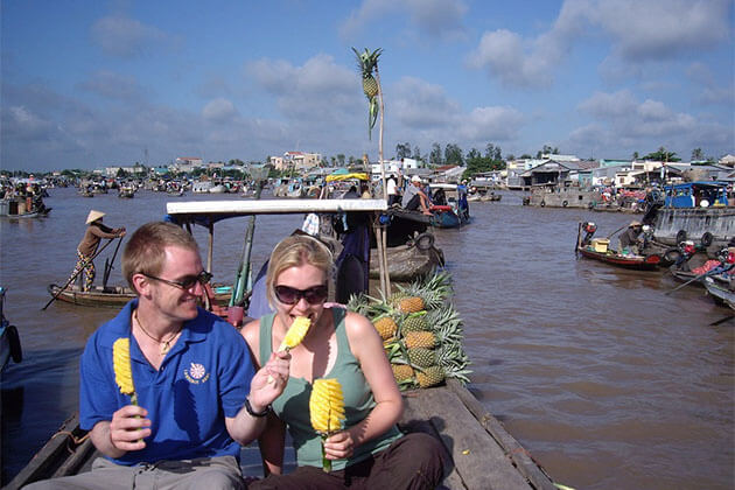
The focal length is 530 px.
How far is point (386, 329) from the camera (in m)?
4.641
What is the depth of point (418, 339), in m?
4.590
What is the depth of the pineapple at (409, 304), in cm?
506.2
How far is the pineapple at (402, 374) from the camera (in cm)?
450.8
